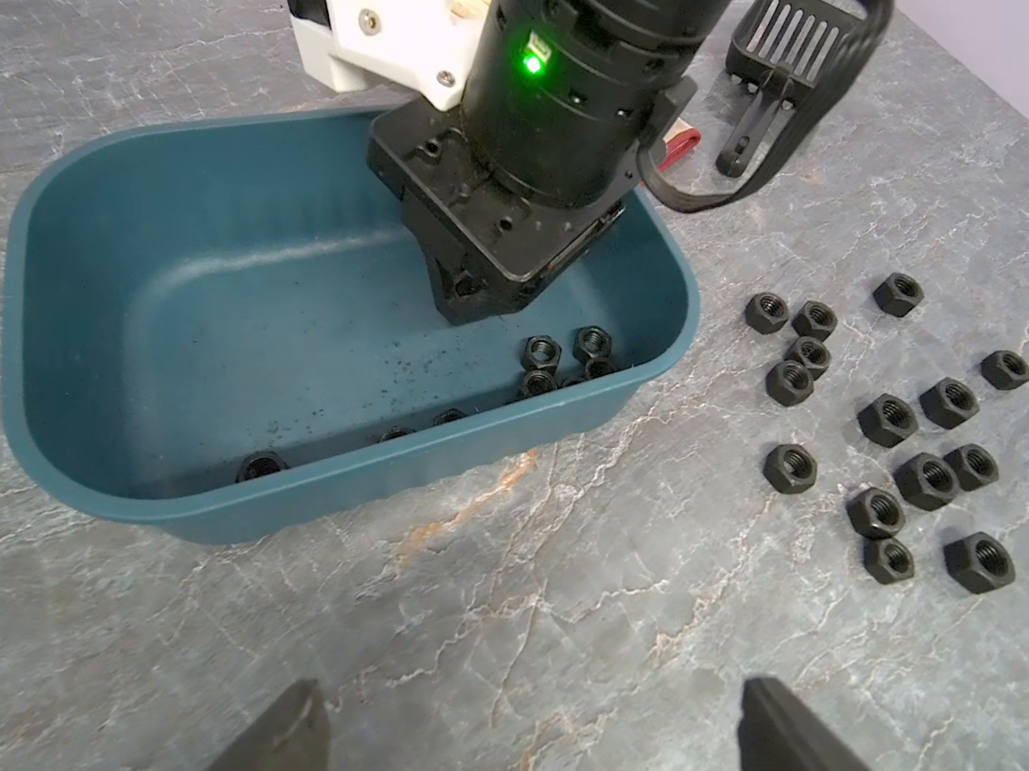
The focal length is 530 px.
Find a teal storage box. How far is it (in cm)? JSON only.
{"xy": [223, 321], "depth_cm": 25.2}
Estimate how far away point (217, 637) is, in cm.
19.3
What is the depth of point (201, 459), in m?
0.220
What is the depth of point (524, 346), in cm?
27.5
